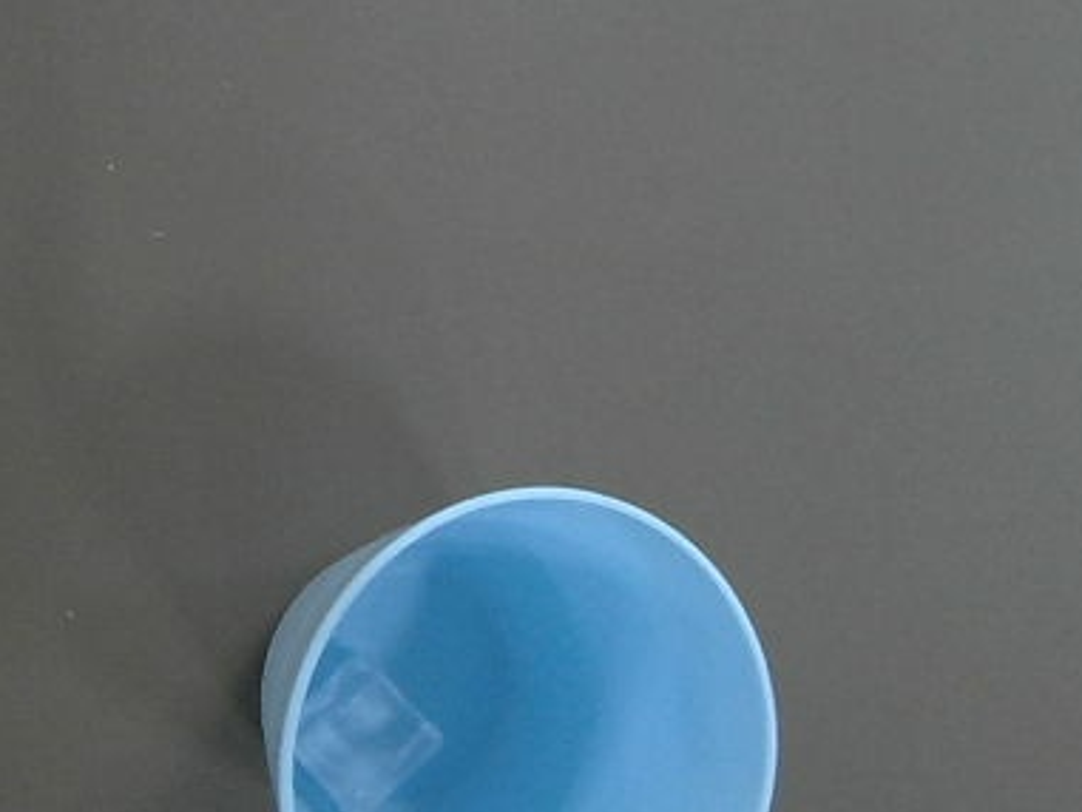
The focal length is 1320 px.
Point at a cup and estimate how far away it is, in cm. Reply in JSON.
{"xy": [518, 697], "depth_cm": 26.1}
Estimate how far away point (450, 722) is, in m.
0.26
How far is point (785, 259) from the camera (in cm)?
31.2
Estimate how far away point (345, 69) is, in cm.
28.3
